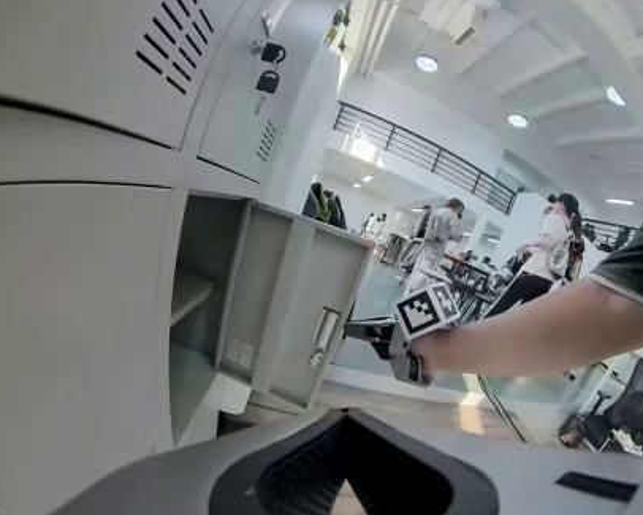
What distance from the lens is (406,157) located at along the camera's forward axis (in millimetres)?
5846

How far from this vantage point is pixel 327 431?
81mm

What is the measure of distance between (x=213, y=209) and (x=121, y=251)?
383mm

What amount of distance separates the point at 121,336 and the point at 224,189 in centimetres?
21.6

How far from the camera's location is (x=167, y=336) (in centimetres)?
24.9

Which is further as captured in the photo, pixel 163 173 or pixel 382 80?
pixel 382 80

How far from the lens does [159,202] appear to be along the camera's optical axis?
0.602 ft

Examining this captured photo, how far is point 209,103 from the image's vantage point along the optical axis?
0.665 ft

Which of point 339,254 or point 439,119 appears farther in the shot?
point 439,119

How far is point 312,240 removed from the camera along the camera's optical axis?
47.8 cm

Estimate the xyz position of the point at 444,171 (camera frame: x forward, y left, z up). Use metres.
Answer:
(5.809, -3.147, 2.329)

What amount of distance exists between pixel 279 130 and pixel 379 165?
6.089 m

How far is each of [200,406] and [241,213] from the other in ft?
1.366

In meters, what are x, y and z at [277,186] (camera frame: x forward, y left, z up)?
(0.541, 0.098, 0.162)

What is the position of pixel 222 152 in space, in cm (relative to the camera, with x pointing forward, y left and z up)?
(27.0, 11.6, 12.5)

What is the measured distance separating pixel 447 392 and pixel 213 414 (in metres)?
1.328

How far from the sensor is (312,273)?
484mm

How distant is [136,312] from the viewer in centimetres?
18.4

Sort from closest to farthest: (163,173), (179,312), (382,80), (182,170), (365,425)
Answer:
(365,425)
(163,173)
(182,170)
(179,312)
(382,80)

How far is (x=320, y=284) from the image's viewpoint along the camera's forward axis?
1.585ft

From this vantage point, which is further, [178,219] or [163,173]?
[178,219]

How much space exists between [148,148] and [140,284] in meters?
0.111

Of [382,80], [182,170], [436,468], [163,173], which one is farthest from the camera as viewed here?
[382,80]
